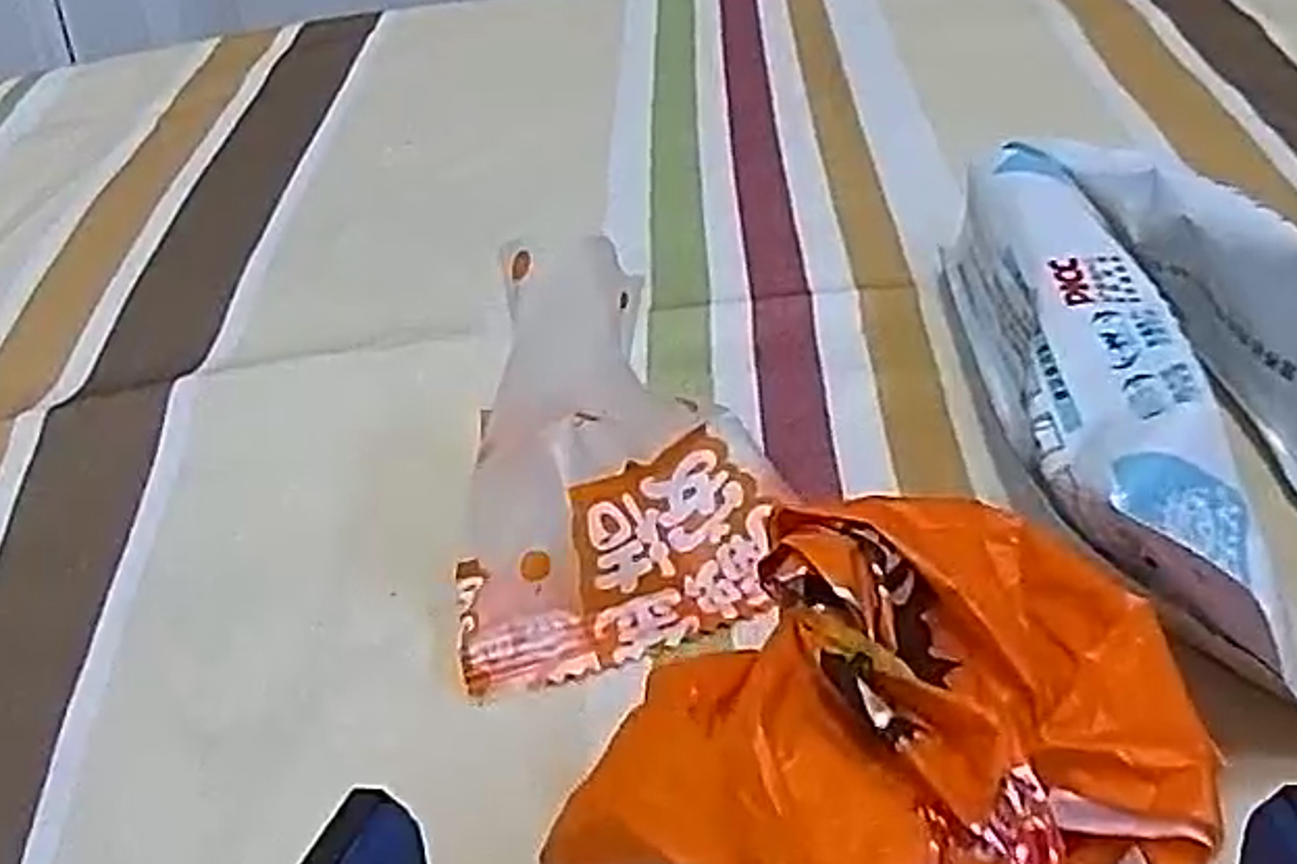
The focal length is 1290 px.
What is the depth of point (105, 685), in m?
0.176
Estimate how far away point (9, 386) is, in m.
0.238
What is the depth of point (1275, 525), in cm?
19.9
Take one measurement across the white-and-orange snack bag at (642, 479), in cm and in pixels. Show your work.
Real size: about 4.8 cm
Opposite edges: (476, 460), (784, 496)
Apparent size = sqrt((784 - 476)^2 + (496 - 460)^2) = 310 px
